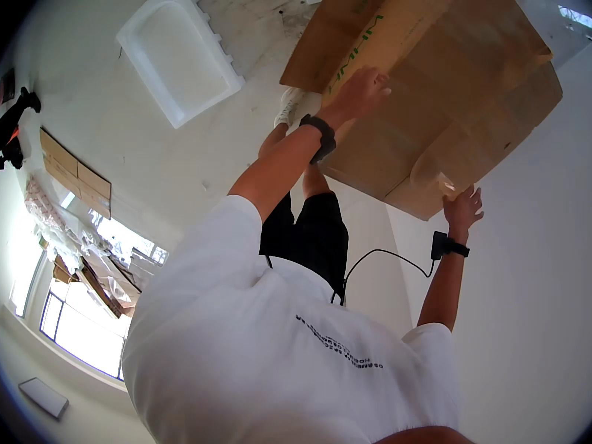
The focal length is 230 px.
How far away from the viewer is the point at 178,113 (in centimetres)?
96.5

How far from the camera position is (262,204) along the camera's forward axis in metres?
0.352

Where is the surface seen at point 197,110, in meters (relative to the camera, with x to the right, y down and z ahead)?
(-0.505, -0.541, 0.964)

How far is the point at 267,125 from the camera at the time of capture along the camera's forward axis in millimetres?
1073

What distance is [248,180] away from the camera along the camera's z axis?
0.338 metres

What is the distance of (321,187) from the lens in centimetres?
87.6

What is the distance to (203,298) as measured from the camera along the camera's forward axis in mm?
182

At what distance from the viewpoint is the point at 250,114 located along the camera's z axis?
1.054 meters

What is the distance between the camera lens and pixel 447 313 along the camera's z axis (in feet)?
1.198

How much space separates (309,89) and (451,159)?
2.186 feet

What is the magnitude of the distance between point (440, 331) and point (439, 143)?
18.40 inches

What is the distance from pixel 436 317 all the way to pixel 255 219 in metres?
0.397

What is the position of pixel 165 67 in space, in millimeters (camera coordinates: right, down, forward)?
(-686, -757, 811)

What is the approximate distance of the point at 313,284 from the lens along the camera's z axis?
1.673 feet

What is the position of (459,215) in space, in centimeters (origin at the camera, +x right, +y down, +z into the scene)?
(38.3, -1.1, 43.9)
